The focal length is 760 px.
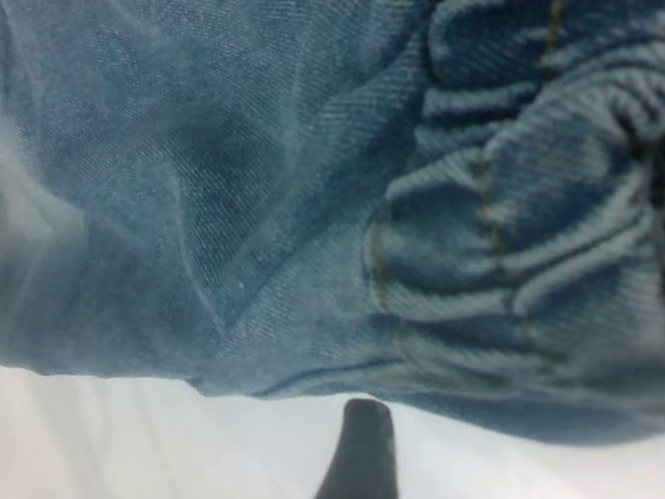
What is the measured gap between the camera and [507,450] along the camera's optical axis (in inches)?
7.52

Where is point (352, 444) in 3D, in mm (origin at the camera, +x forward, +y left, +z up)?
(109, -3, -28)

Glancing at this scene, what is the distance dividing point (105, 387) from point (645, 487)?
0.876 ft

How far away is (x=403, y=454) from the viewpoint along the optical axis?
8.69 inches

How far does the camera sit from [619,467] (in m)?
0.17

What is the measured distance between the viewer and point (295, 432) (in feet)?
0.85

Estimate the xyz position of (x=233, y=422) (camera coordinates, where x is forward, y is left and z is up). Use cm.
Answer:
(28.8, 3.8, -6.6)

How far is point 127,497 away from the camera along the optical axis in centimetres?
40.5

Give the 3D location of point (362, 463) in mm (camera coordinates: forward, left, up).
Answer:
(103, -4, -29)

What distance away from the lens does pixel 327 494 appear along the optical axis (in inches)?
3.76

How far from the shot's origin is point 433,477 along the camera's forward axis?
0.707 ft

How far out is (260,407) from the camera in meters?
0.27

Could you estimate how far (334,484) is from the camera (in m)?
0.10
